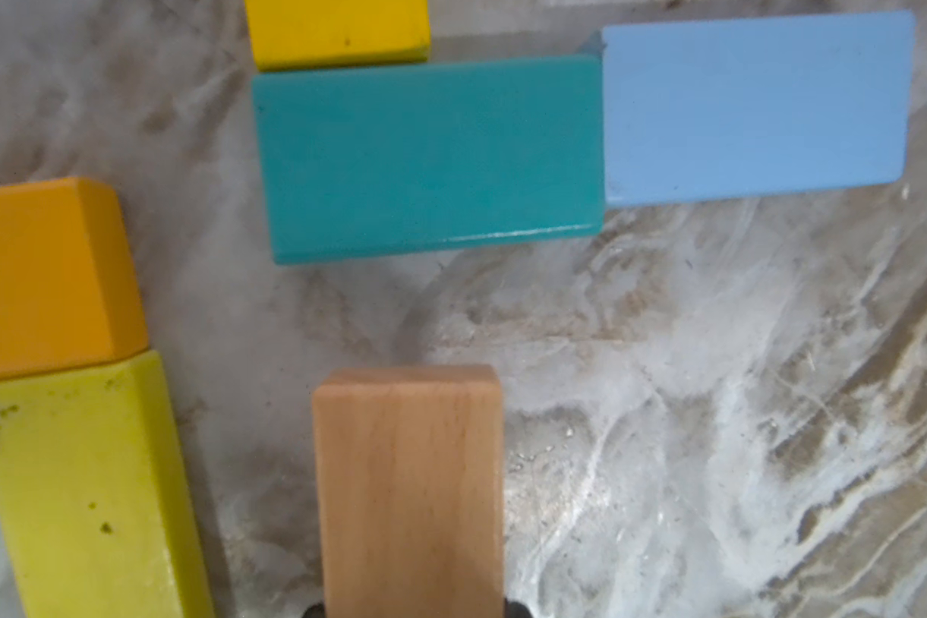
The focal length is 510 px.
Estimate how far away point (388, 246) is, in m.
0.090
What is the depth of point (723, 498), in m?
0.121
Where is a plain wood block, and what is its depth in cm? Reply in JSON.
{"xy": [409, 427], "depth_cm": 7.7}
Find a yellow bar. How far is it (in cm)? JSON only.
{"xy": [75, 433], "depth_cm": 9.0}
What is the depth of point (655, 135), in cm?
9.1
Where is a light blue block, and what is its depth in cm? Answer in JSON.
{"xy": [764, 104], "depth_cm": 9.3}
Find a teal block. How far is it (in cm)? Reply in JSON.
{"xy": [409, 158], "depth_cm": 8.7}
